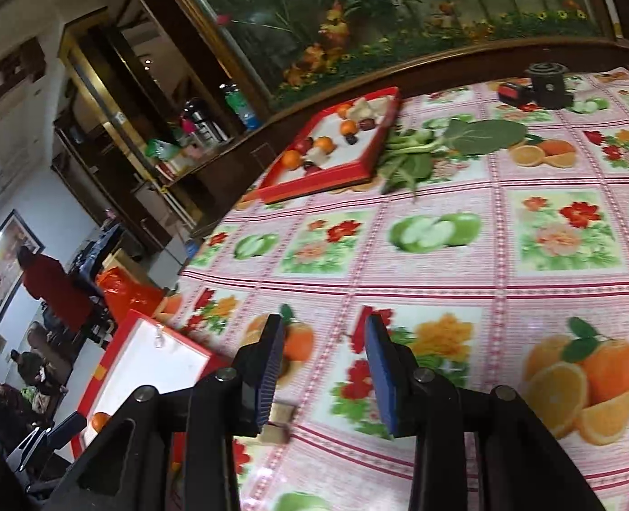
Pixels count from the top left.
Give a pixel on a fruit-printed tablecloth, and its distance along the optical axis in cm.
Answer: (529, 271), 15.2 cm
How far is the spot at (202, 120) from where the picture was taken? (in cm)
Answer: roughly 158.7 cm
